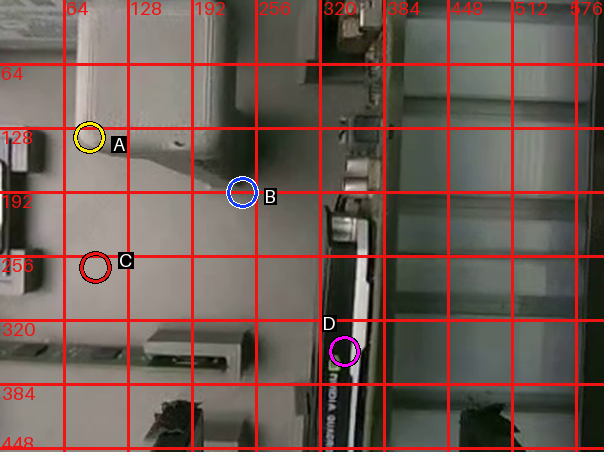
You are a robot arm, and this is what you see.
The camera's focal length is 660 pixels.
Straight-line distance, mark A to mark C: 14.8 centimetres.
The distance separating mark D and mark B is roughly 9.5 centimetres.
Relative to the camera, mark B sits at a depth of 25.9 centimetres.
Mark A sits 12.2 centimetres from the camera.
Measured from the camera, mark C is 26.0 centimetres away.
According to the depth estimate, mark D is 18.6 centimetres from the camera.
